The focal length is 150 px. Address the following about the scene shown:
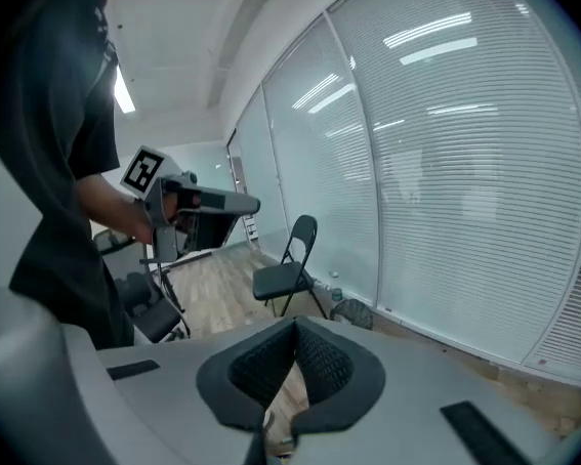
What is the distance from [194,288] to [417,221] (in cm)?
249.9

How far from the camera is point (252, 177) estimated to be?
2336 mm

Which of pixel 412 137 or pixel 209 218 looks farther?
pixel 412 137

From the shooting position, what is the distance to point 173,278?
91.04 inches

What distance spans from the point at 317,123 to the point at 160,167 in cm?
121.5

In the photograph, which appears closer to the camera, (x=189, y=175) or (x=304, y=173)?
(x=189, y=175)

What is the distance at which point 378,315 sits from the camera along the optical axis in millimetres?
980

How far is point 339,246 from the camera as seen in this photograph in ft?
4.001

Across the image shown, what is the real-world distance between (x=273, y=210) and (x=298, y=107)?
1221 mm

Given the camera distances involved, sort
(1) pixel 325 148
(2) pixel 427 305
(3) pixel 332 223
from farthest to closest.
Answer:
(3) pixel 332 223 > (1) pixel 325 148 > (2) pixel 427 305

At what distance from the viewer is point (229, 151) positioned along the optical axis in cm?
324.7

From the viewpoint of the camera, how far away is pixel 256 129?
183.1 centimetres

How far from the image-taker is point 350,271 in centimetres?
117.8

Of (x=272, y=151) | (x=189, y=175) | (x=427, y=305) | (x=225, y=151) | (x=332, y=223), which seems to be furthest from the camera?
(x=225, y=151)

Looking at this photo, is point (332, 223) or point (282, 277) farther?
point (332, 223)

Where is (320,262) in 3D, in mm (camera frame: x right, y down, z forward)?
(292, 298, 1491)

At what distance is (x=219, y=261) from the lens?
2.796 m

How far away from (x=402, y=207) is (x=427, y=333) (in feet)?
2.735

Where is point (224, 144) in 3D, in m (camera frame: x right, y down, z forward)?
(-1.518, -2.029, 3.216)

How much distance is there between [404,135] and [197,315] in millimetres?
2137

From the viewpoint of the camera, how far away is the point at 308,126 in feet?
3.677

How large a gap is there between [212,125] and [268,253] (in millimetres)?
3223

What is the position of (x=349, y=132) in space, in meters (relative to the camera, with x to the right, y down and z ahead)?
(0.371, -0.640, 0.859)
